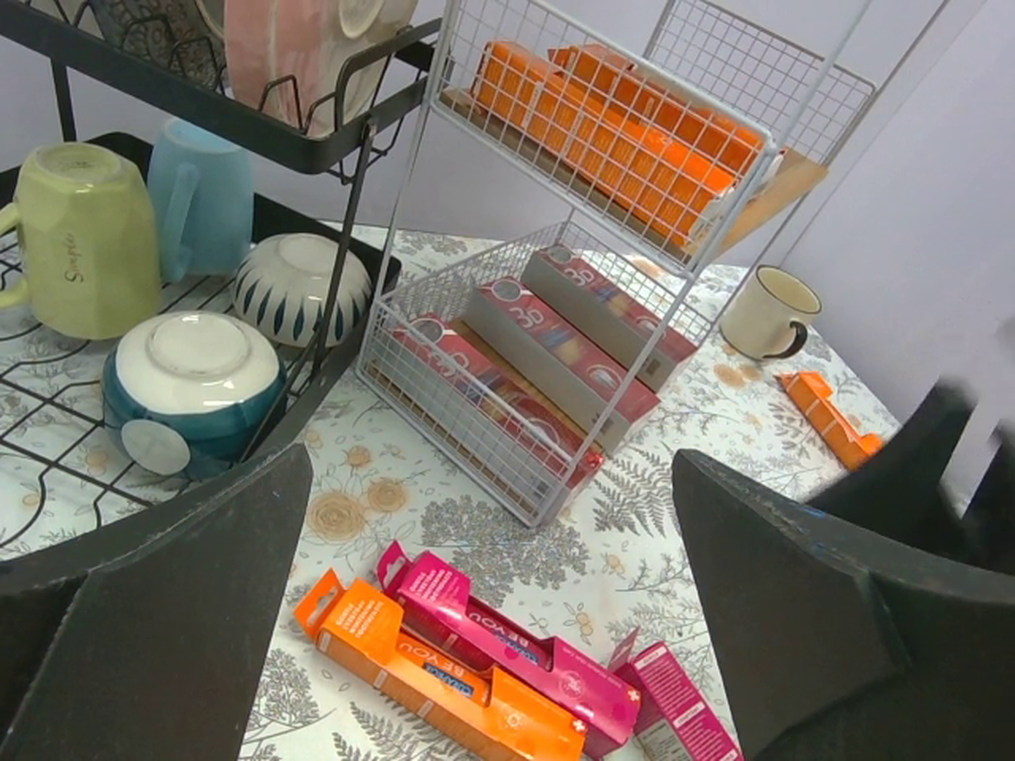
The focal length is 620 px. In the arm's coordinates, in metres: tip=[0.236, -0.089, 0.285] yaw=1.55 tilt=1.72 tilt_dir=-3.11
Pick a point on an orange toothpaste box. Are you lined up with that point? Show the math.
Orange toothpaste box: at (487, 712)
Where the gripper would land if lowered straight down: below the picture
Offset right in the picture: about 0.080 m
Offset up in the picture: about 0.036 m
Picture right, in the arm's axes = (cos(yaw), sin(yaw)) = (cos(1.55), sin(1.55)) = (0.021, 1.000)
Picture up, in the arm's axes = (-sin(yaw), cos(yaw)) = (-1.000, 0.021)
Move = offset right * picture right + offset up * picture up = 0.080 * (0.021, 1.000) + 0.036 * (-1.000, 0.021) = (-0.034, 0.081) m
Goal = tip + move = (0.236, -0.089) + (-0.034, 0.081) = (0.202, -0.008) m
Distance to move = sqrt((-0.034)^2 + 0.081^2) = 0.088 m
Lined up (within 0.02 m)? 0.088 >= 0.02, so no
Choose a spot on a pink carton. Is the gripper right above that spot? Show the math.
Pink carton: at (428, 587)
Where the gripper would land if lowered straight down: below the picture
Offset right in the picture: about 0.041 m
Offset up in the picture: about 0.102 m
Picture right, in the arm's axes = (cos(yaw), sin(yaw)) = (cos(1.55), sin(1.55)) = (0.021, 1.000)
Picture up, in the arm's axes = (-sin(yaw), cos(yaw)) = (-1.000, 0.021)
Move = offset right * picture right + offset up * picture up = 0.041 * (0.021, 1.000) + 0.102 * (-1.000, 0.021) = (-0.101, 0.043) m
Goal = tip + move = (0.236, -0.089) + (-0.101, 0.043) = (0.135, -0.046) m
Distance to move = sqrt((-0.101)^2 + 0.043^2) = 0.110 m
Lined up (within 0.02 m)? 0.110 >= 0.02, so no
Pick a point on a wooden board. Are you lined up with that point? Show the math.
Wooden board: at (798, 178)
Where the gripper would land if lowered straight down: below the picture
Offset right in the picture: about 0.242 m
Offset up in the picture: about 0.352 m
Picture right, in the arm's axes = (cos(yaw), sin(yaw)) = (cos(1.55), sin(1.55)) = (0.021, 1.000)
Picture up, in the arm's axes = (-sin(yaw), cos(yaw)) = (-1.000, 0.021)
Move = offset right * picture right + offset up * picture up = 0.242 * (0.021, 1.000) + 0.352 * (-1.000, 0.021) = (-0.347, 0.249) m
Goal = tip + move = (0.236, -0.089) + (-0.347, 0.249) = (-0.111, 0.160) m
Distance to move = sqrt((-0.347)^2 + 0.249^2) = 0.427 m
Lined up (within 0.02 m)? 0.427 >= 0.02, so no
